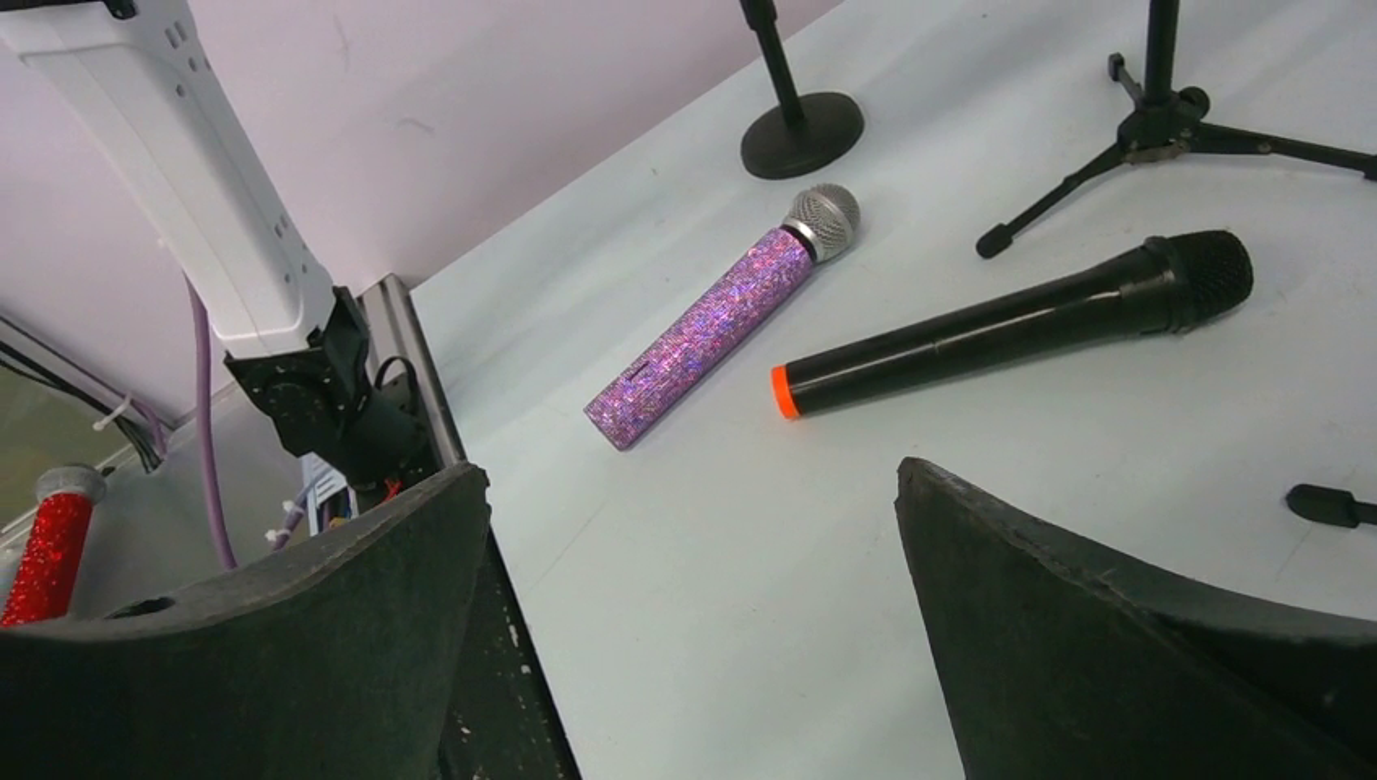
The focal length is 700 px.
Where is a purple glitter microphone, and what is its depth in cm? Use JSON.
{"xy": [716, 317], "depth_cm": 45.9}
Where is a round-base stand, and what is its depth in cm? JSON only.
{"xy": [801, 130], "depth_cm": 60.8}
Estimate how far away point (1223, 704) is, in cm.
5.8
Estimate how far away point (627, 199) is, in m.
0.679
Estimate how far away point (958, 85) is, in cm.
58.3
